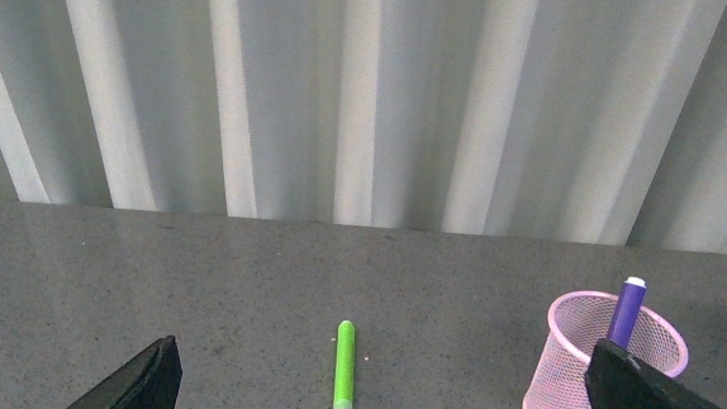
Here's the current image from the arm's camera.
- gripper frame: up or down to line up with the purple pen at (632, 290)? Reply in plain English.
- The gripper should go down.
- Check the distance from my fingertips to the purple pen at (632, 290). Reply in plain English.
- I'd put it at 34.0 cm.
